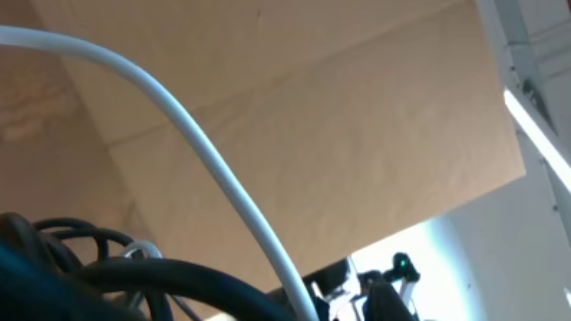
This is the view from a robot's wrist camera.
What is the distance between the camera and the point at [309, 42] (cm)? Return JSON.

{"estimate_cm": 89.8}

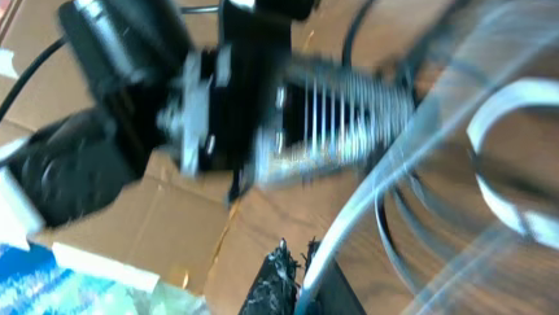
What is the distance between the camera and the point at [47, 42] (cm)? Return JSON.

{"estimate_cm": 85.1}

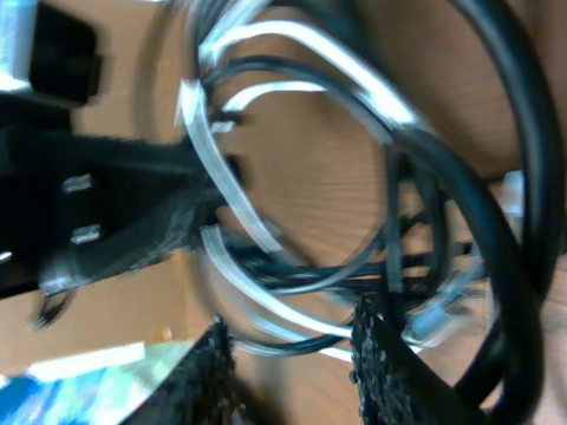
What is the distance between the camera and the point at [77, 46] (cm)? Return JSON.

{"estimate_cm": 18.1}

